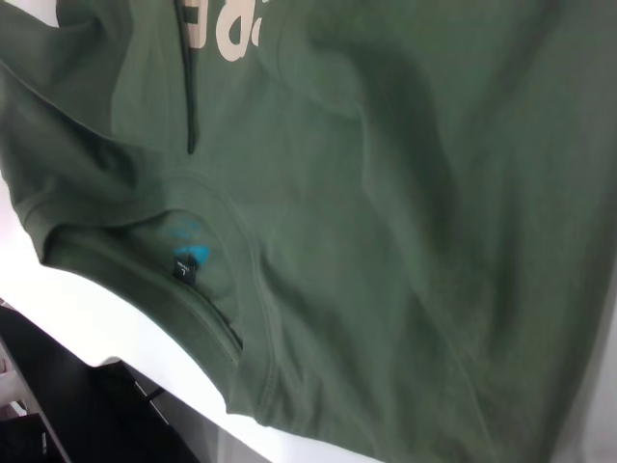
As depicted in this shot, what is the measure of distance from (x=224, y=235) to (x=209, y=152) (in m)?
0.048

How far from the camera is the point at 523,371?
0.661 feet

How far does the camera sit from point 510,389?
20.6 cm

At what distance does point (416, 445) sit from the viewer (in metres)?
0.238

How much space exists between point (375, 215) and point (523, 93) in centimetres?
7.5

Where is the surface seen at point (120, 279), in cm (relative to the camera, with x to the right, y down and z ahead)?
(-12.9, 2.9, 39.1)

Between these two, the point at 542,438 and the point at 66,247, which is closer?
the point at 542,438

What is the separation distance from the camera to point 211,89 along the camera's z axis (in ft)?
1.052

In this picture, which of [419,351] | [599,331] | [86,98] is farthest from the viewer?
[86,98]

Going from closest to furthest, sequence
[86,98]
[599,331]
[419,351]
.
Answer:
[599,331], [419,351], [86,98]

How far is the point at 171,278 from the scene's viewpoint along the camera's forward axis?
377 mm

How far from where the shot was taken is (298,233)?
0.280 m

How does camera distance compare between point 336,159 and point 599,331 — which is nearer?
point 599,331

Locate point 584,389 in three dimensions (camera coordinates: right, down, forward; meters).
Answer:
(0.089, 0.051, 0.195)

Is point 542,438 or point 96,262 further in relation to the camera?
point 96,262

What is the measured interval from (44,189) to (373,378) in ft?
0.926

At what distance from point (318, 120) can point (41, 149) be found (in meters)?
0.246

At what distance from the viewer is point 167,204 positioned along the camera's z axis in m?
0.372

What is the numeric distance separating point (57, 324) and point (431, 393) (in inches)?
16.39

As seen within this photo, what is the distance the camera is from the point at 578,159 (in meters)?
0.182

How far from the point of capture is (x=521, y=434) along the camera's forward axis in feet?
0.680

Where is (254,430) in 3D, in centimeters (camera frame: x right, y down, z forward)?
(-3.4, 10.9, 32.9)
